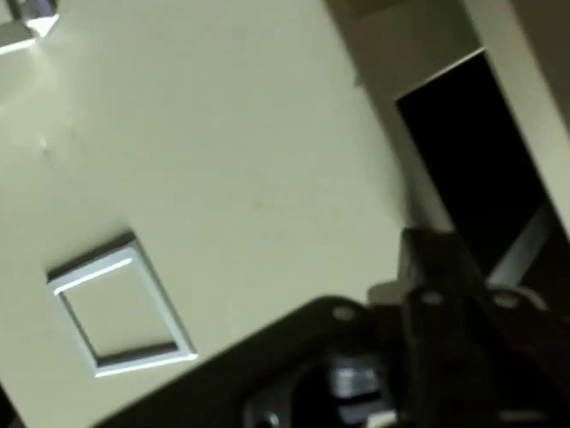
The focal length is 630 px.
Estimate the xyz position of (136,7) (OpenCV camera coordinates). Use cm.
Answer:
(-5.1, -7.1, 22.0)

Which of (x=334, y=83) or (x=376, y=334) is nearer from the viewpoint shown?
(x=376, y=334)

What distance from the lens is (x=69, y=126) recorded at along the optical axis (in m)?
0.27

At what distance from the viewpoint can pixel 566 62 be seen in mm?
224

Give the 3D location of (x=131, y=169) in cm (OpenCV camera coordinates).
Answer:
(-6.1, -1.8, 25.5)

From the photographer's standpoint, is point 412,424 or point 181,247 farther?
point 181,247

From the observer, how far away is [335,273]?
207 millimetres

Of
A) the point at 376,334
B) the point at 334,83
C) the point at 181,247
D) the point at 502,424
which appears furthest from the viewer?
the point at 181,247

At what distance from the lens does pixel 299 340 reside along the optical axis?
111 millimetres

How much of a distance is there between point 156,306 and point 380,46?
6.00 inches

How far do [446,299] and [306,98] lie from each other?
8.6 centimetres

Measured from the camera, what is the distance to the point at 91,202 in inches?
11.08

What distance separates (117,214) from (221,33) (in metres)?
0.10

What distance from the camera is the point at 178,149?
23.3 centimetres

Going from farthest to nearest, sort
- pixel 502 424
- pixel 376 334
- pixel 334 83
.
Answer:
pixel 334 83 > pixel 376 334 > pixel 502 424

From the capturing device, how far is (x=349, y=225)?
19.6cm

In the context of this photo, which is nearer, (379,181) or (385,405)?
(385,405)

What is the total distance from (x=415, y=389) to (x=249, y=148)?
5.20 inches

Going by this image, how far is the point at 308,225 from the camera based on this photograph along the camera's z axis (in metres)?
0.21

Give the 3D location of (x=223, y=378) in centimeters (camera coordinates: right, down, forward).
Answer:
(-1.0, 2.6, 10.0)

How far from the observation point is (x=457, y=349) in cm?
10.2

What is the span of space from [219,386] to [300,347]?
17 millimetres

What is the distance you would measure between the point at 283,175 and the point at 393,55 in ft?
0.17
